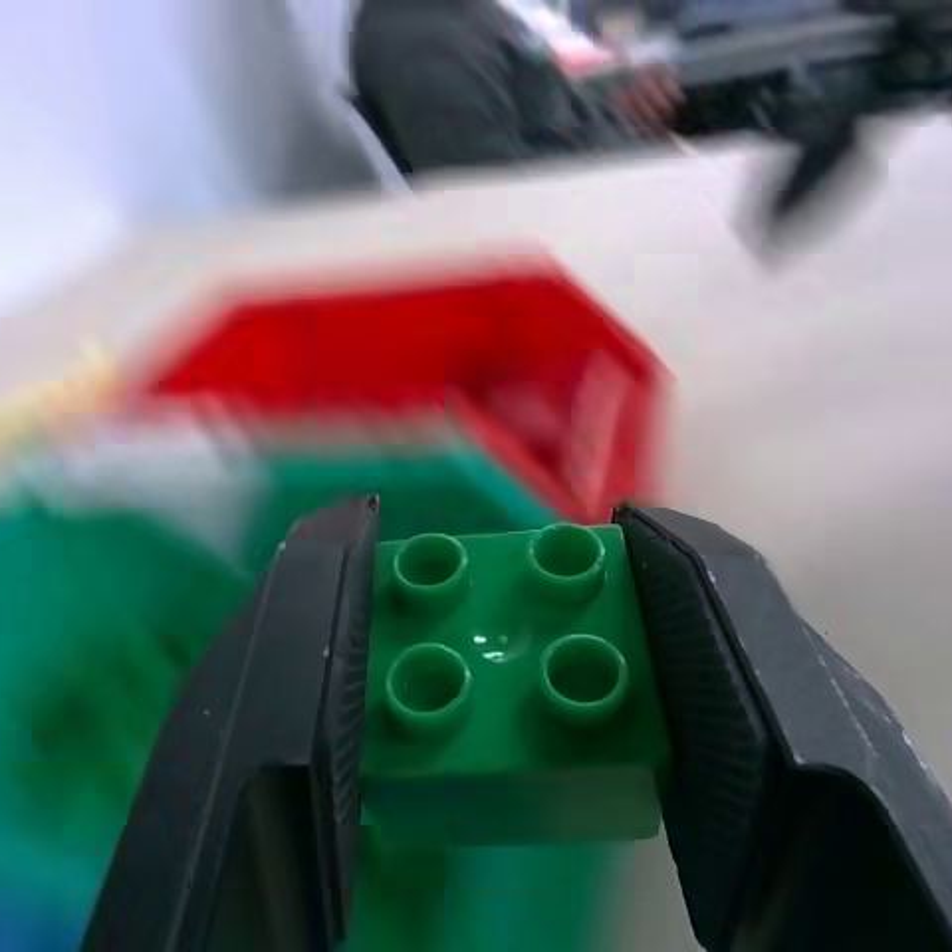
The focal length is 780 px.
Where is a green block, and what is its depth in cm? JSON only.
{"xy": [512, 705], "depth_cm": 7.8}
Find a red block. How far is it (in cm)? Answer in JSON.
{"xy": [504, 346], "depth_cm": 30.7}
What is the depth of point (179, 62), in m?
0.797
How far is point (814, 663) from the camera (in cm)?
6.1
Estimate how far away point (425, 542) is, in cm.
9.3
